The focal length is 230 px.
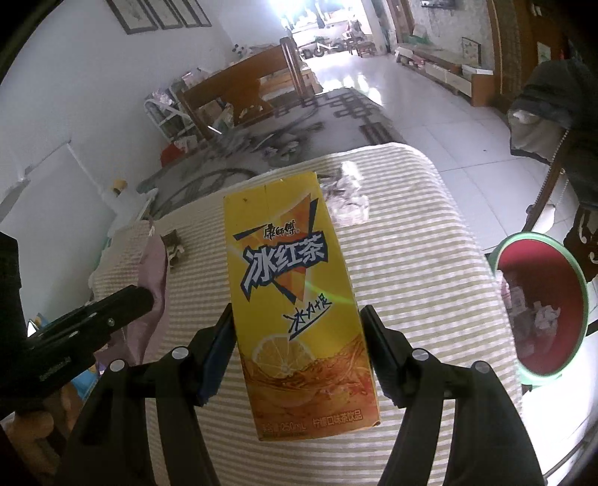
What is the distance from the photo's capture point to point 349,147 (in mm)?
365

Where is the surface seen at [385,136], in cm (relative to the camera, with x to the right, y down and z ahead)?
(15.3, -20.4, 35.1)

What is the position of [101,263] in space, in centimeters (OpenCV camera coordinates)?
(-56.2, 3.3, 47.2)

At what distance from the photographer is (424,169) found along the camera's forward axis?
0.927 feet

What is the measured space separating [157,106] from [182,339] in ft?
3.760

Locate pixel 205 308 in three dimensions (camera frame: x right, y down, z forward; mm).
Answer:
(-127, 77, 287)

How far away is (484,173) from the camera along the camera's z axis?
1049mm

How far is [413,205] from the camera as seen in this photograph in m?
0.256

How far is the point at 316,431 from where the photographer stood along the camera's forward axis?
0.242 feet

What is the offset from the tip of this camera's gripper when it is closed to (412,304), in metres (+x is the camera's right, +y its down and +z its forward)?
(0.108, 0.015, 0.071)

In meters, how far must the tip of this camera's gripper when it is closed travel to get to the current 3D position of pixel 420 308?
0.134

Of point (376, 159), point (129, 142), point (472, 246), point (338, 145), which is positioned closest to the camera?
point (472, 246)

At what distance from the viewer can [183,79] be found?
1030 millimetres

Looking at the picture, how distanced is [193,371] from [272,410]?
3.8cm

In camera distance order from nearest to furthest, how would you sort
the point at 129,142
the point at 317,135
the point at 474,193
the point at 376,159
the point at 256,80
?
the point at 376,159
the point at 317,135
the point at 256,80
the point at 129,142
the point at 474,193

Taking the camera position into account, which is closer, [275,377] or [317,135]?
[275,377]

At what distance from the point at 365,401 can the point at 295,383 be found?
0.099 feet

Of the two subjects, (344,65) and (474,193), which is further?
(344,65)

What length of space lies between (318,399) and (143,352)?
0.460 feet

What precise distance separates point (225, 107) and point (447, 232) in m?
0.744

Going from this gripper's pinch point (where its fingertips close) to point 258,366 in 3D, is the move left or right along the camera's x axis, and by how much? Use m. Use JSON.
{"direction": "left", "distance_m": 0.019}

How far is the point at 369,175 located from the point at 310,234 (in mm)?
244

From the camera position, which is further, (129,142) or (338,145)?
(129,142)

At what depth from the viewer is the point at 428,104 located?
163.5cm

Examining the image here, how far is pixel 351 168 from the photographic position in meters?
0.257

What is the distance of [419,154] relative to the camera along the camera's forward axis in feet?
0.987

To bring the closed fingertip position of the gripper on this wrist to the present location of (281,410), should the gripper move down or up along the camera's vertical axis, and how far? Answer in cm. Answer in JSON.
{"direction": "down", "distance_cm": 3.0}
